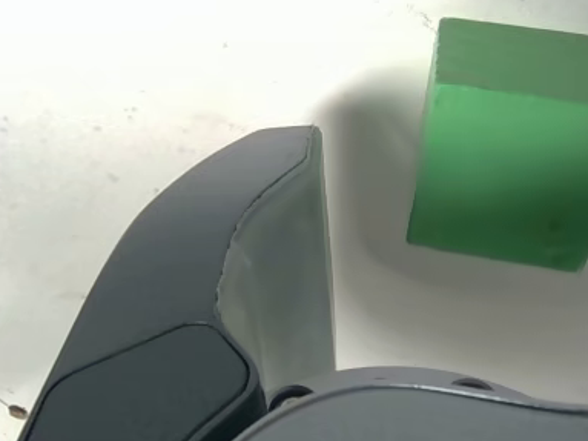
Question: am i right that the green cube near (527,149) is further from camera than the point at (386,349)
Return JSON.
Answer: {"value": false}

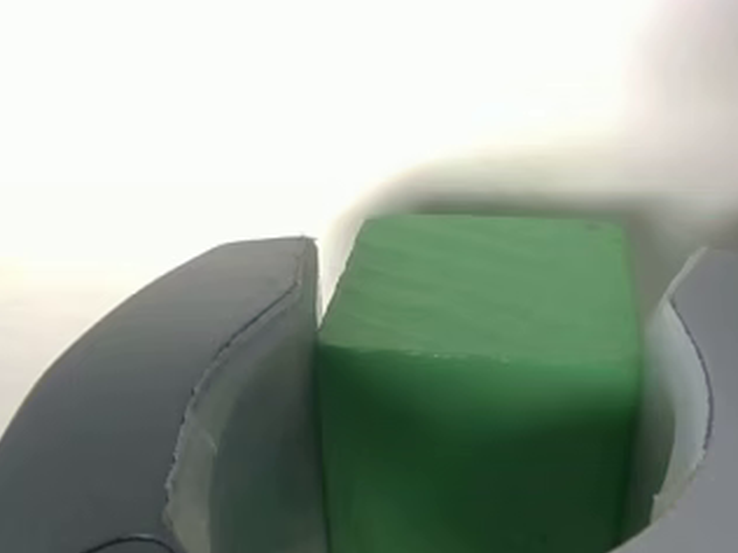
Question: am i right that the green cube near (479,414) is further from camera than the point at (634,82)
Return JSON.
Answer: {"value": false}

